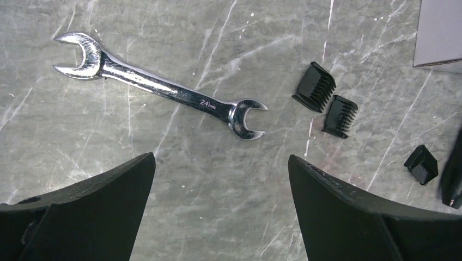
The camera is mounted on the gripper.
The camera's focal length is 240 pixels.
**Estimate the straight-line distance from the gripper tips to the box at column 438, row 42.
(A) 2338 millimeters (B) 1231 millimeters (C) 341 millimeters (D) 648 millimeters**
C

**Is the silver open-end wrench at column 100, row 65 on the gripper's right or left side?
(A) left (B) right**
A

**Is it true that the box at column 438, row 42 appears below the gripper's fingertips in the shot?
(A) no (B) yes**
A

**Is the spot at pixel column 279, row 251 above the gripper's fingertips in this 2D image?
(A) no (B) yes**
A

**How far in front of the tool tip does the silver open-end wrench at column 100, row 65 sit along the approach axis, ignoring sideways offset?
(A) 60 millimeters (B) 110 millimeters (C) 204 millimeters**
B

